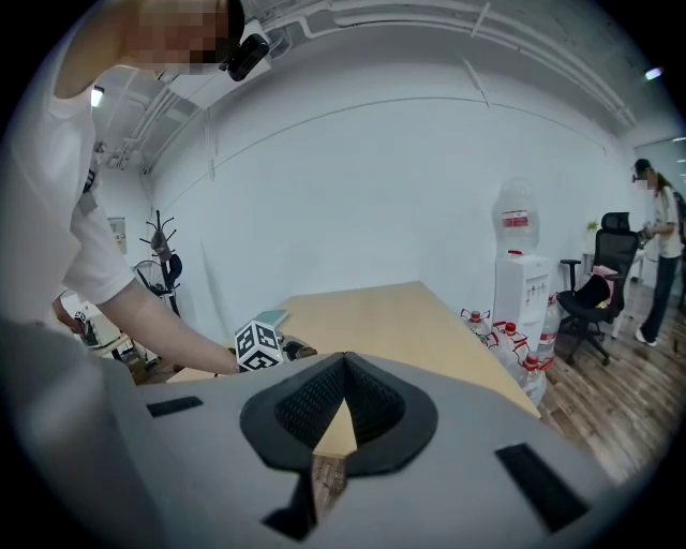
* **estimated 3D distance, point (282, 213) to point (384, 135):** 96.7 cm
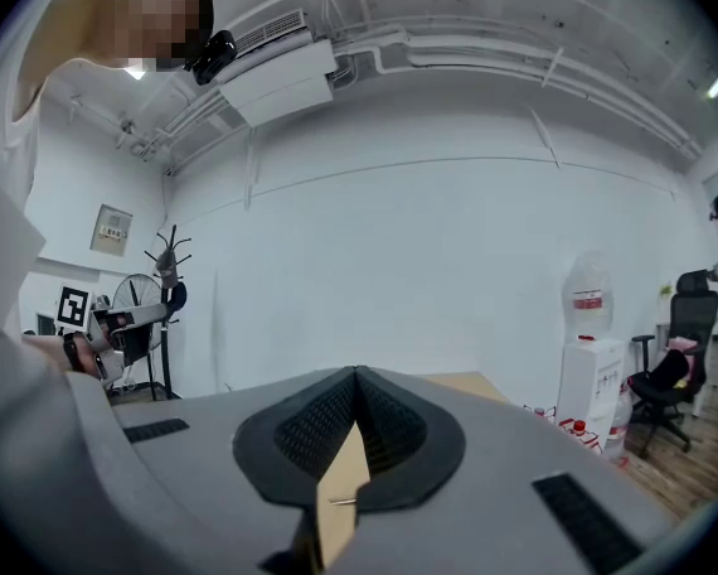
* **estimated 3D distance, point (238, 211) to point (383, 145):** 141.6 cm
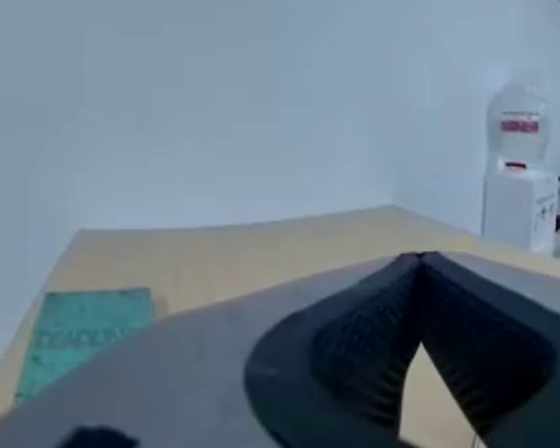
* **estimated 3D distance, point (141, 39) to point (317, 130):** 58.7 cm
